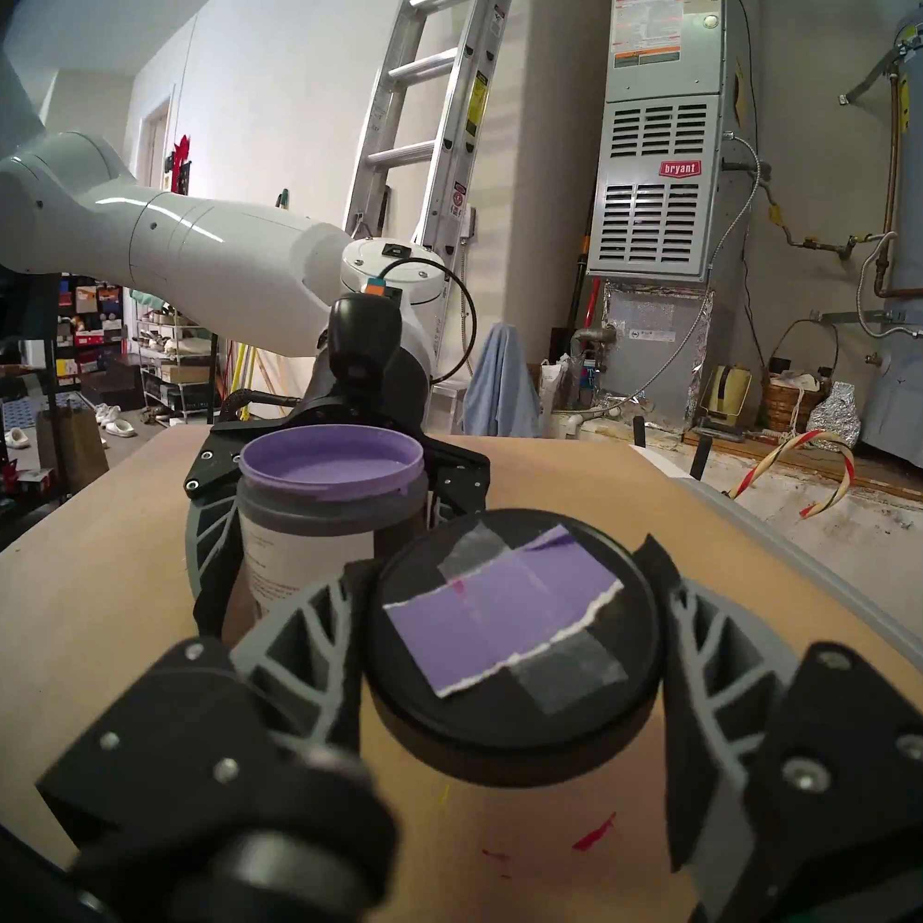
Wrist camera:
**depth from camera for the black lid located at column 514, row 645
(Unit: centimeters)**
8.9

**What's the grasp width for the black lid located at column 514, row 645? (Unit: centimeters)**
6.1

